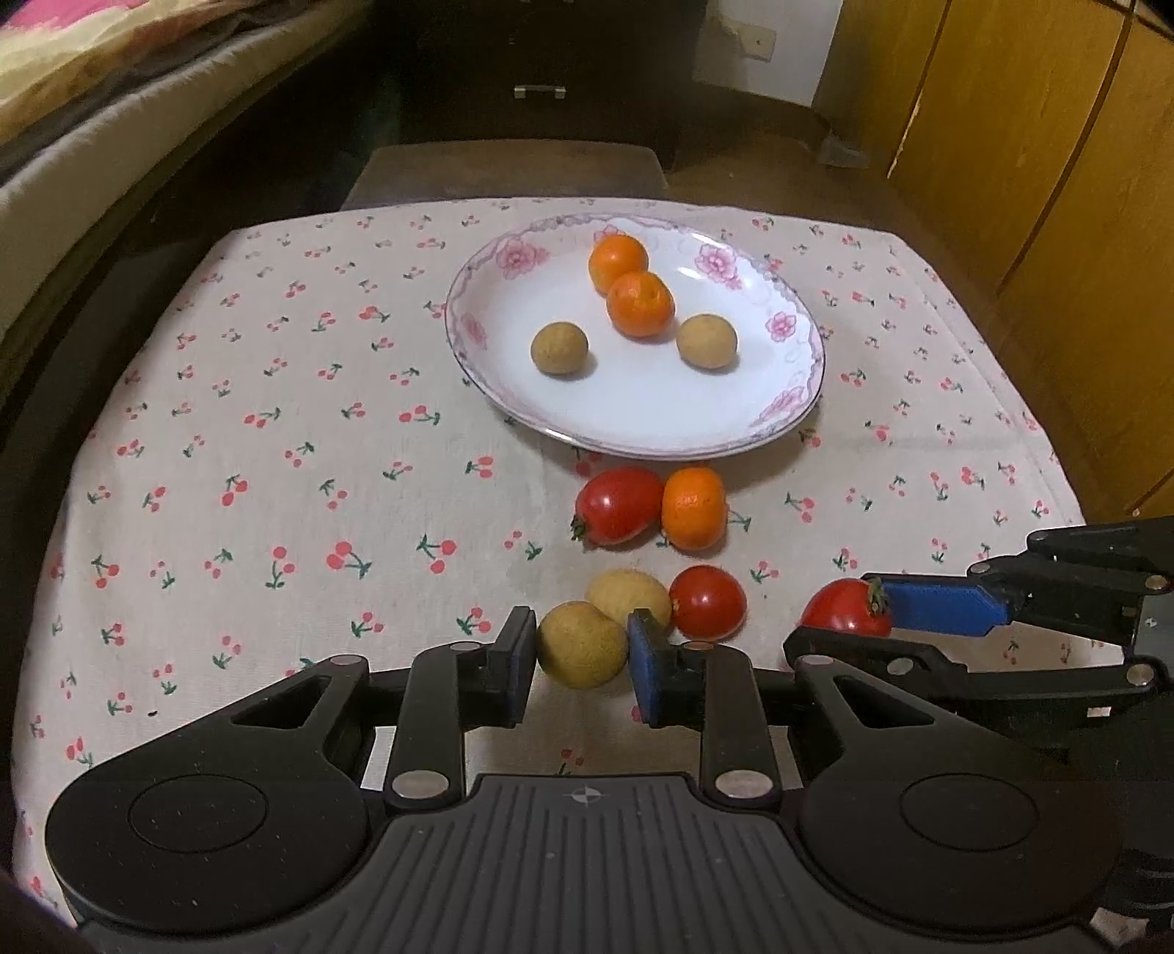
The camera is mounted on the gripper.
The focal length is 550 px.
**Find the true width of the orange. [inches] Answer in JSON.**
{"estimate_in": 1.0}

**So how far is the orange at (694,508) from the flower-rimmed white plate at (632,412)? [inches] Answer in JSON.**
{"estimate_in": 2.7}

**From the cherry-print cloth at (257,456), how far is the tan fruit at (582,644)? [inches] Answer in JSON.**
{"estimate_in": 7.0}

